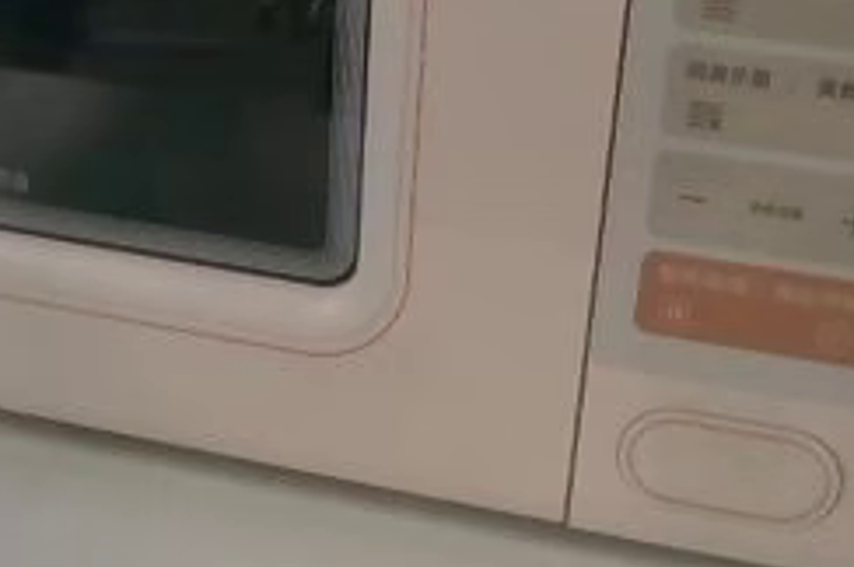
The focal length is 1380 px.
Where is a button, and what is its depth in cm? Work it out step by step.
Position in the image: (694, 460)
Opposite edges: (620, 449), (841, 485)
Span in pixels = √((841 − 620)² + (485 − 449)²) = 224 px
True span ≈ 5.7 cm
Distance = focal length × true span / span in pixels = 1380 × 5.7 / 224 = 35.1 cm
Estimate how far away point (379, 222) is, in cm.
35.9
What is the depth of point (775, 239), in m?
0.332
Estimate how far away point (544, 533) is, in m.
0.397
